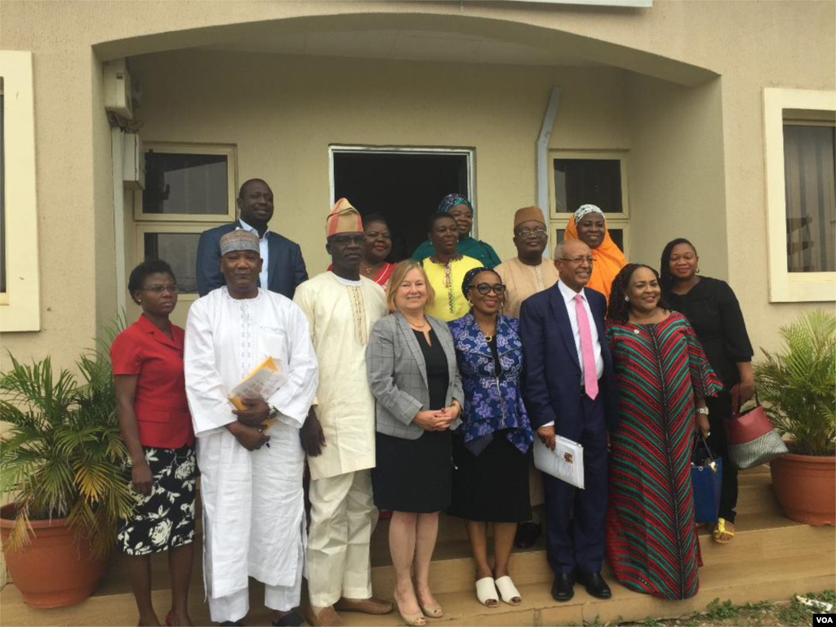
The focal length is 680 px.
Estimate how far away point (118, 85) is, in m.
4.262
